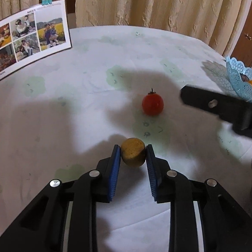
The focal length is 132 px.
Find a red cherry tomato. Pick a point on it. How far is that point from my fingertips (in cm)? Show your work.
Where the fingertips would meet: pixel (132, 149), depth ≈ 13.1 cm
Red cherry tomato: pixel (152, 104), depth ≈ 16.2 cm
Ahead = object depth - fingertip depth = 16.2 - 13.1 = 3.1 cm
Right of the fingertips ≈ 2.5 cm
Down from the fingertips ≈ -4.8 cm
Distance = √(ahead² + right² + down²) = √(3.1² + 2.5² + (-4.8)²) = 6.2 cm
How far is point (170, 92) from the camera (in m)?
0.213
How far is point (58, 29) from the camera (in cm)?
23.3
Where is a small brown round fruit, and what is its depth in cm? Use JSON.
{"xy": [133, 154], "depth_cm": 11.4}
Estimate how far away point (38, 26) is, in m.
0.195
